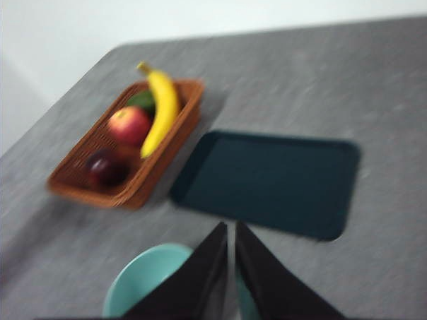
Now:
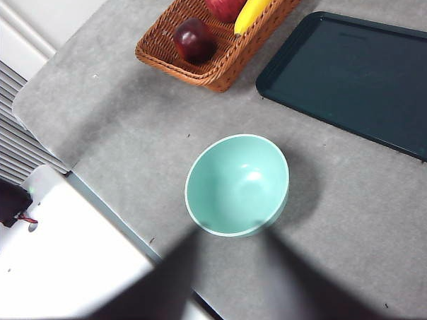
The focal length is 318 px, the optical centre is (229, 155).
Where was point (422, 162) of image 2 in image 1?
[318, 241]
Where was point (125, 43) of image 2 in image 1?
[39, 176]
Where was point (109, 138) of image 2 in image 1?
[20, 278]
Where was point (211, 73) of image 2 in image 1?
[123, 194]
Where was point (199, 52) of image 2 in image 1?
[112, 176]
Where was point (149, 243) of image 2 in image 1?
out of view
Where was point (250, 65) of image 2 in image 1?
[162, 180]
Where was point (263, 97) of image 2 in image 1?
[178, 207]
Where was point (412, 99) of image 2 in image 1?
[297, 189]
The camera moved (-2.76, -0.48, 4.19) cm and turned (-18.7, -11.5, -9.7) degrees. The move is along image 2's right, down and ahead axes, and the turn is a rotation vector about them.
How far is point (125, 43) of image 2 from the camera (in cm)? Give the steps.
In image 1: (39, 176)
Lens distortion: small
Without the rotation = (39, 176) rotated by (18.7, 11.5, 9.7) degrees = (119, 47)
Parallax in x = 119 - 125 = -6 px, too small to triangulate
Depth by eye ≈ 65.3 cm
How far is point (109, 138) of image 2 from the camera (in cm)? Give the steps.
In image 1: (20, 278)
Lens distortion: small
Without the rotation = (20, 278) rotated by (18.7, 11.5, 9.7) degrees = (103, 136)
Parallax in x = 103 - 109 = -6 px, too small to triangulate
Depth by eye ≈ 53.4 cm
